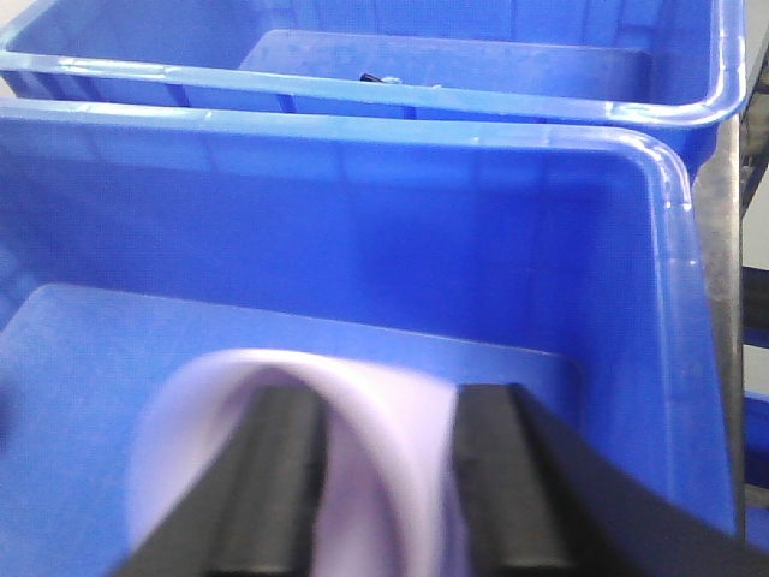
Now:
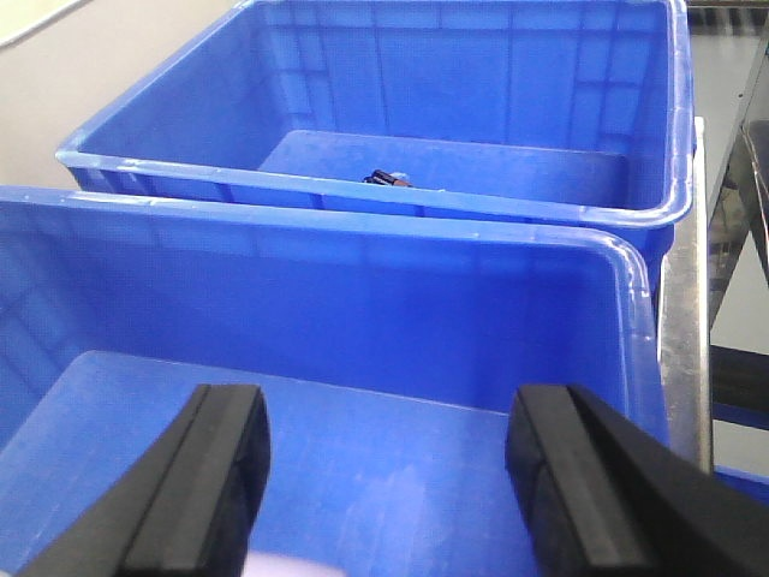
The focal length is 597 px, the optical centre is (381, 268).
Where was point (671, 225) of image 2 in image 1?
[717, 124]
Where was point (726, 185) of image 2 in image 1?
[757, 88]
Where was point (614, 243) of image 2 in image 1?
[648, 145]
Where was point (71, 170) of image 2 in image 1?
[3, 73]
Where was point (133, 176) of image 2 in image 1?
[72, 78]
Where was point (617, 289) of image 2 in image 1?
[650, 202]
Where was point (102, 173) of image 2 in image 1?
[36, 76]
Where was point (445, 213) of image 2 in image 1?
[438, 114]
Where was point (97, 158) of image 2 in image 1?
[27, 57]
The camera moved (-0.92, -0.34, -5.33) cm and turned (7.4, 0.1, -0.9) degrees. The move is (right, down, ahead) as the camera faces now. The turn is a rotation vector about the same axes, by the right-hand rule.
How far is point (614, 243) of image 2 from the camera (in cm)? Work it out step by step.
Match in image 1: (648, 145)
Lens distortion: small
Corrected for the turn = (648, 145) rotated by (-7.4, -0.1, 0.9) degrees = (643, 228)
Disparity in x = 643 − 614 = 29 px
Pixels from centre = 643 − 381 = 262 px
Depth = (focal length × move right − pixels from centre × move ahead) ÷ disparity = (597 × (-0.92) − 262 × (-5.33)) ÷ 29 = (-549.24 − (-1396.46)) ÷ 29 = 847.22 ÷ 29 = 29.2 cm
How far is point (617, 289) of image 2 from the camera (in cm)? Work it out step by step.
Match in image 1: (650, 202)
Lens distortion: small
Corrected for the turn = (650, 202) rotated by (-7.4, -0.1, 0.9) degrees = (648, 284)
Disparity in x = 648 − 617 = 31 px
Pixels from centre = 648 − 381 = 267 px
Depth = (focal length × move right − pixels from centre × move ahead) ÷ disparity = (597 × (-0.92) − 267 × (-5.33)) ÷ 31 = (-549.24 − (-1423.11)) ÷ 31 = 873.87 ÷ 31 = 28.2 cm
